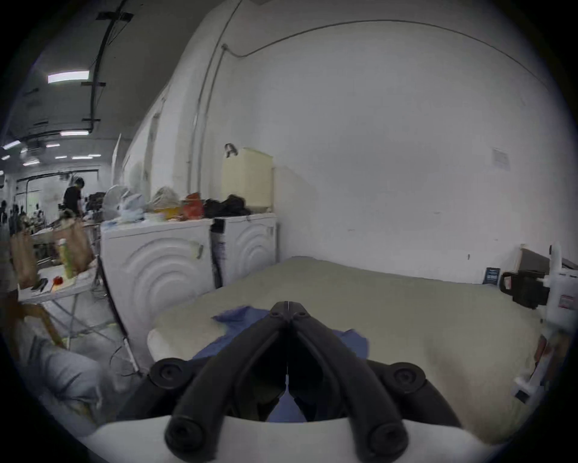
camera depth of the point at <432, 266> (m) = 0.9
estimated depth of the point at <265, 198> (m) = 1.4
the point at <264, 190> distance from lens (m) = 1.4
farther of the point at <150, 271> and the point at <259, 173> = point at <259, 173>
depth to the point at <358, 214> (m) = 1.2
